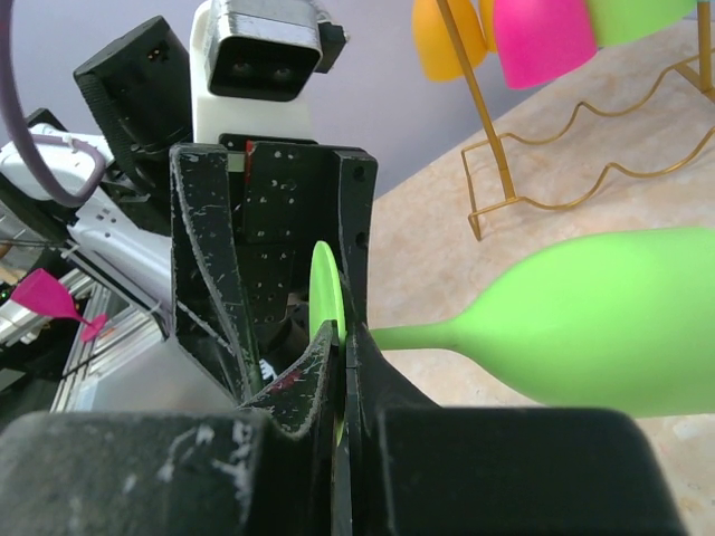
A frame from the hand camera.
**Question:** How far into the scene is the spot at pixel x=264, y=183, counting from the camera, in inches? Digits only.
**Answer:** 7.9

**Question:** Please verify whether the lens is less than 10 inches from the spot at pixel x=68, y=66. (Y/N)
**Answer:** N

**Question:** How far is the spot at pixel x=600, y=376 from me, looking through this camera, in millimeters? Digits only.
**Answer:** 135

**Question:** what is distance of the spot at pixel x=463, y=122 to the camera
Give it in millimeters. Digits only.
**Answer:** 797

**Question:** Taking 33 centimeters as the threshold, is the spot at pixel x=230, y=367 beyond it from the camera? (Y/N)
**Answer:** N

